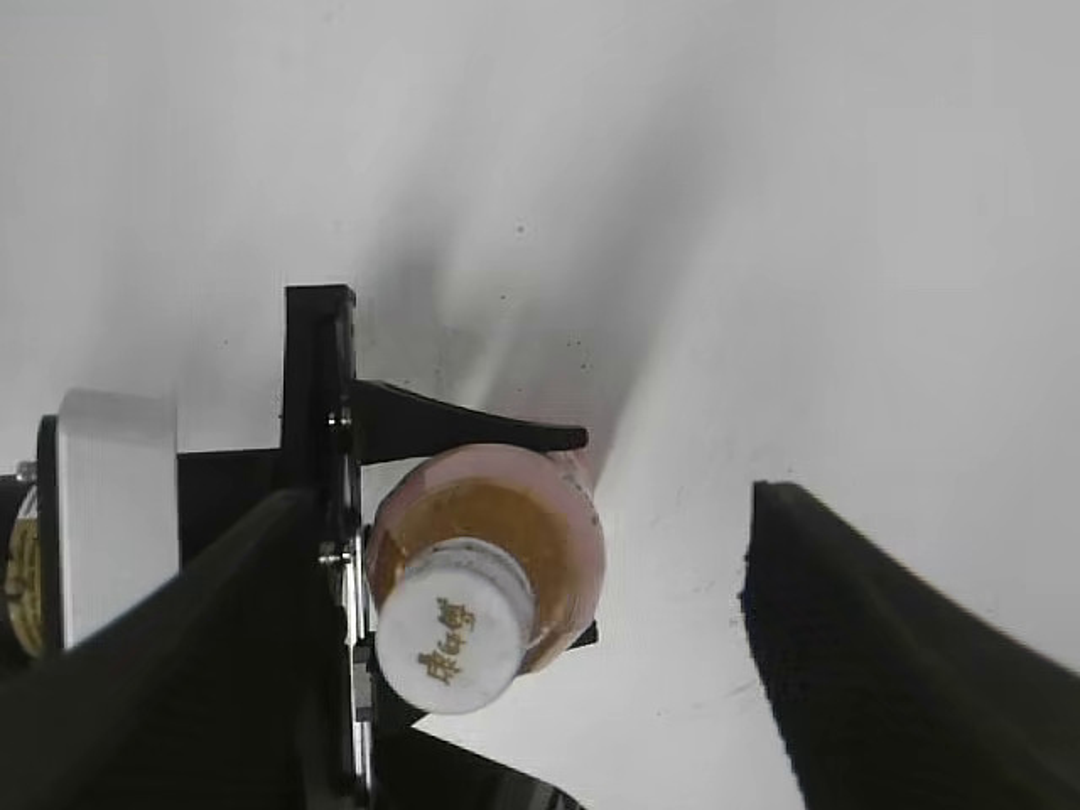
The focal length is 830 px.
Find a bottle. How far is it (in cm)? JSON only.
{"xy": [485, 549], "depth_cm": 17.3}
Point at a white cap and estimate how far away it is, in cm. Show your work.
Location: (456, 616)
Opposite edges: (408, 702), (506, 552)
Size in the image = √((506 - 408)² + (702 - 552)²) = 179 px
Actual size ≈ 3.4 cm
Depth = focal length × actual size / size in the image = 830 × 3.4 / 179 = 15.8 cm
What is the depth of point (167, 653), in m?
0.077
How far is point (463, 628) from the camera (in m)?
0.157
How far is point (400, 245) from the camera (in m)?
0.376
